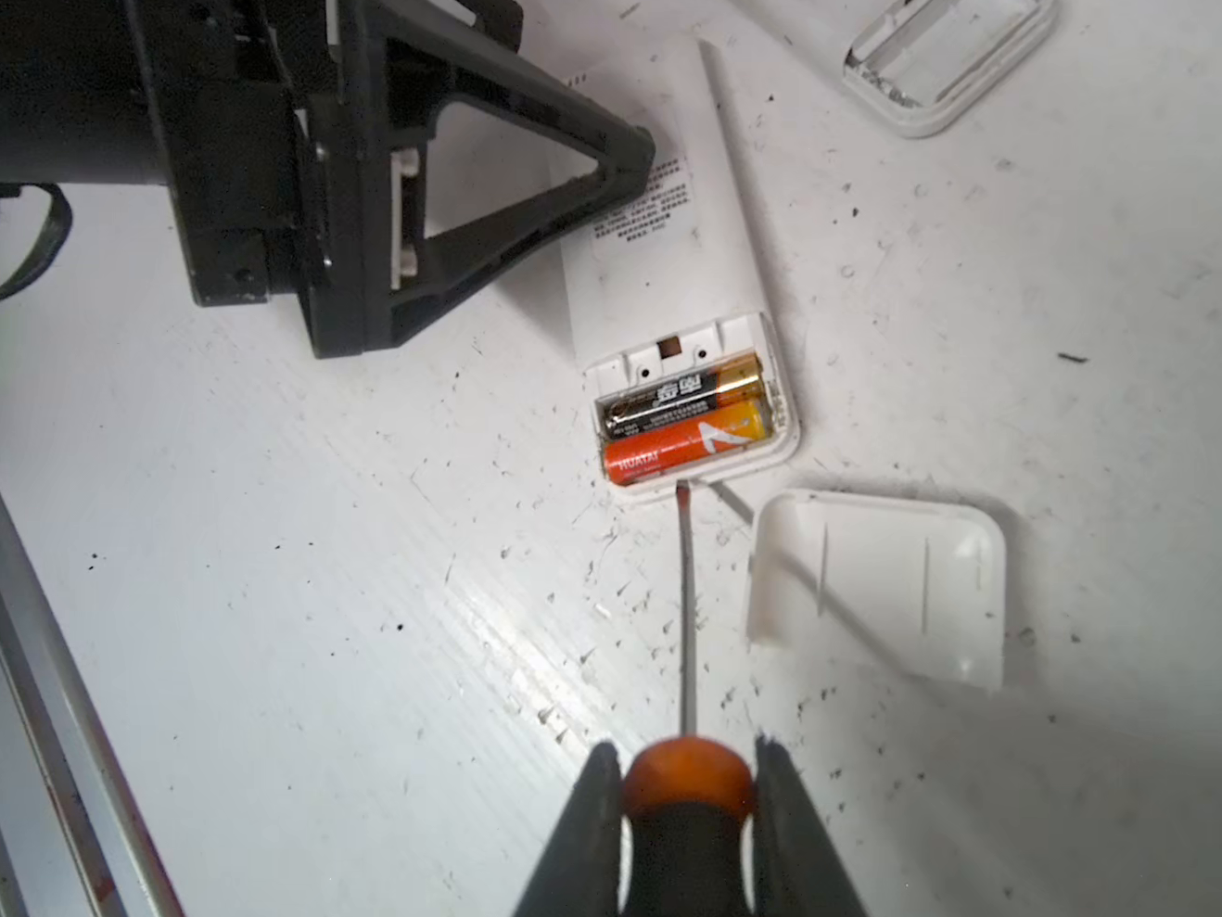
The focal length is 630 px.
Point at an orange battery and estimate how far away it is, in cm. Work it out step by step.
Position in the image: (732, 427)
Edges: (606, 467), (768, 416)
Size in pixels = √((768 - 606)² + (467 - 416)²) = 170 px
Physical size ≈ 4.3 cm
Distance from the camera = focal length · physical size / size in pixels = 630 · 4.3 / 170 = 15.9 cm
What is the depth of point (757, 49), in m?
0.20
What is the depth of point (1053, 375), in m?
0.15
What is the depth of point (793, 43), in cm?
18.7
